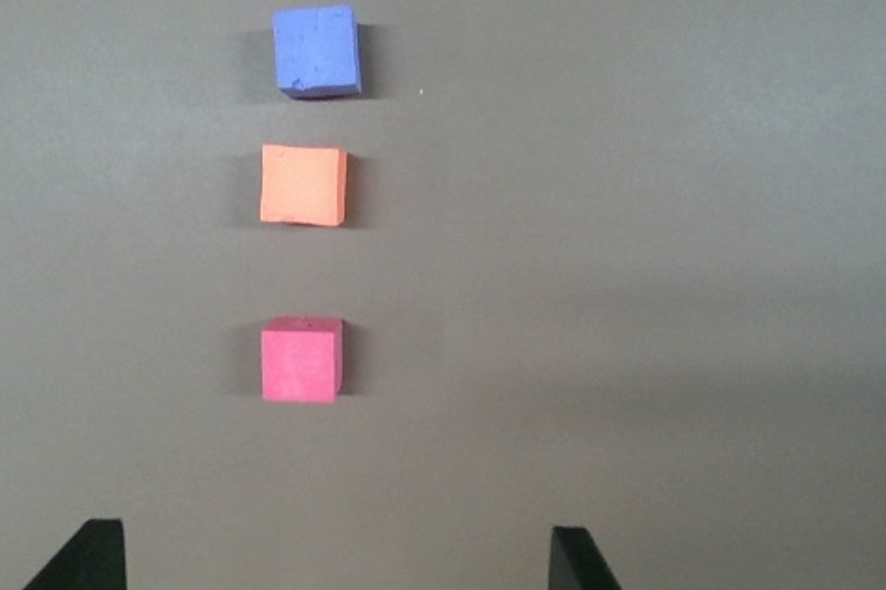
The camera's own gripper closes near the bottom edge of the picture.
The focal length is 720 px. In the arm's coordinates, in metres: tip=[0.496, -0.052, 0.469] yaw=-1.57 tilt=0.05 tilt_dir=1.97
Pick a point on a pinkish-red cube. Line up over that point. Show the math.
Pinkish-red cube: at (300, 347)
Where the gripper would land: (395, 308)
Offset right in the picture ~ -0.075 m
Offset up in the picture ~ -0.023 m
Picture right, in the arm's axes = (cos(yaw), sin(yaw)) = (cos(-1.57), sin(-1.57)) = (0.001, -1.000)
Picture up, in the arm's axes = (-sin(yaw), cos(yaw)) = (1.000, 0.001)
Move = offset right * picture right + offset up * picture up = -0.075 * (0.001, -1.000) + (-0.023) * (1.000, 0.001) = (-0.023, 0.075) m
Goal = tip + move = (0.496, -0.052) + (-0.023, 0.075) = (0.473, 0.023) m
Length of the move = sqrt((-0.023)**2 + 0.075**2) = 0.078 m
Already lined up (within 0.02 m)? 0.078 >= 0.02, so no
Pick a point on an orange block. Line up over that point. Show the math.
Orange block: at (300, 175)
Where the gripper would land: (395, 308)
Offset right in the picture ~ -0.069 m
Offset up in the picture ~ 0.113 m
Picture right, in the arm's axes = (cos(yaw), sin(yaw)) = (cos(-1.57), sin(-1.57)) = (0.001, -1.000)
Picture up, in the arm's axes = (-sin(yaw), cos(yaw)) = (1.000, 0.001)
Move = offset right * picture right + offset up * picture up = -0.069 * (0.001, -1.000) + 0.113 * (1.000, 0.001) = (0.113, 0.069) m
Goal = tip + move = (0.496, -0.052) + (0.113, 0.069) = (0.609, 0.017) m
Length of the move = sqrt(0.113**2 + 0.069**2) = 0.132 m
Already lined up (within 0.02 m)? 0.132 >= 0.02, so no
